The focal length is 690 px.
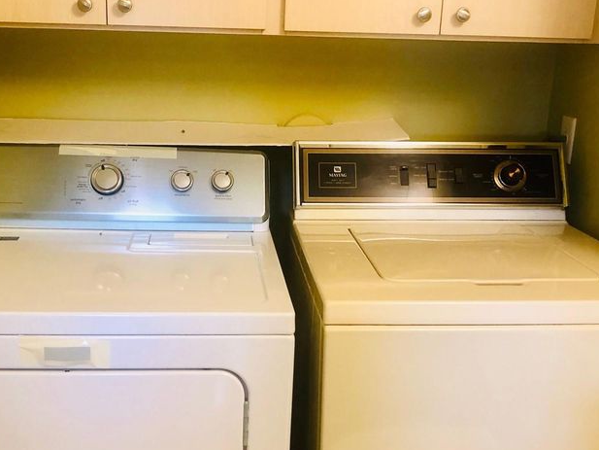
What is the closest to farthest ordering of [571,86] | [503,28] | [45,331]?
[45,331] < [503,28] < [571,86]

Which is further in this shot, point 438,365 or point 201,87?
point 201,87

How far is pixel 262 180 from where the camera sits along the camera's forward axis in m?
1.68

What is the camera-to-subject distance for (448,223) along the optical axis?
5.81 feet

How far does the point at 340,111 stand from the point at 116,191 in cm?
71

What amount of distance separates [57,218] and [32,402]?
1.81 ft

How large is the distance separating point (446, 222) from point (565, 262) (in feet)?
1.19

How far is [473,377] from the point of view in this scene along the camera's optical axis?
4.13 feet

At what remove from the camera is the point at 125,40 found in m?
1.88

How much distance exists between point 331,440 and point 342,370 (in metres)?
0.14

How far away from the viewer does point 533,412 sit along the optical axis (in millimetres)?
1287

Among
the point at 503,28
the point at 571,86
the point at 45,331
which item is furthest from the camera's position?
the point at 571,86

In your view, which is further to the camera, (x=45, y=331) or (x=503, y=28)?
(x=503, y=28)

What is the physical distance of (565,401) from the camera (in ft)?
4.22

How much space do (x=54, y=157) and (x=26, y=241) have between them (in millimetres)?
222

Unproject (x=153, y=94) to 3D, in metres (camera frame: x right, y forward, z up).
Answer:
(-0.41, 1.92, 0.36)

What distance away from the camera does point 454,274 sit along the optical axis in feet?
4.49

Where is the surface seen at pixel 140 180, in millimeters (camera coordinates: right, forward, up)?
(-378, 1626, 106)

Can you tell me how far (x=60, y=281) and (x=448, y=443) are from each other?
780 mm

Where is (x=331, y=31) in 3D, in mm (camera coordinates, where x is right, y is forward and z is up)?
(72, 1578, 437)

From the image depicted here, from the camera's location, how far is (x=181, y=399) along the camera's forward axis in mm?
1178

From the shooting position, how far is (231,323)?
1155 mm

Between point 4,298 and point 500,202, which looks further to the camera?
point 500,202
